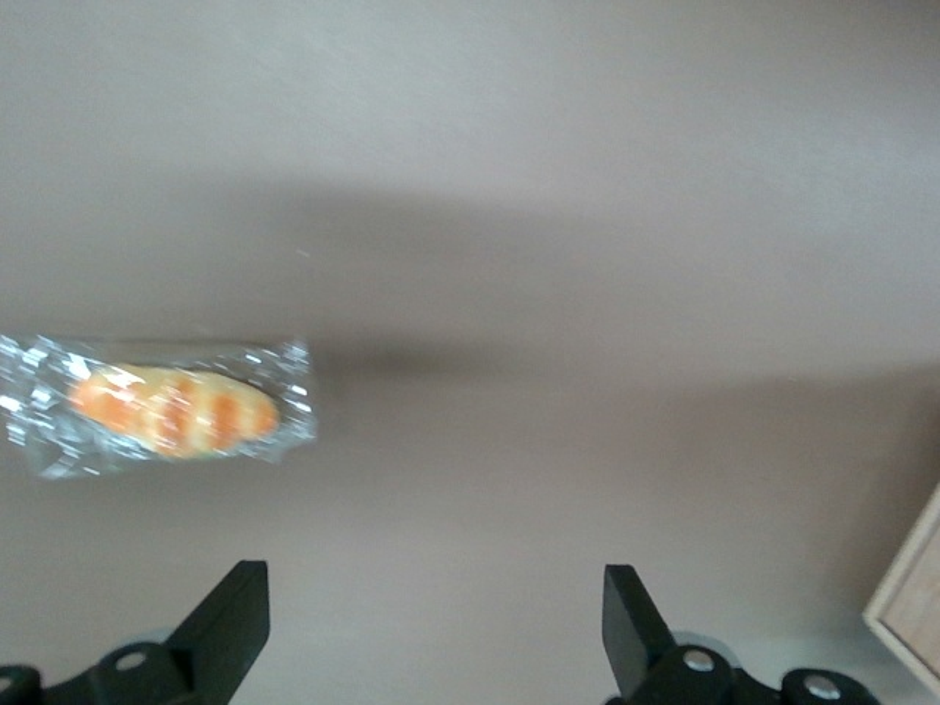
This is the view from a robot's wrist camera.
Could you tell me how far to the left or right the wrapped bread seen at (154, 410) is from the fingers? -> Left: 0.214 meters
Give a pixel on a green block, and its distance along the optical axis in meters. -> I can't answer that: there isn't a green block in the photo.
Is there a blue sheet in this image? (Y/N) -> N
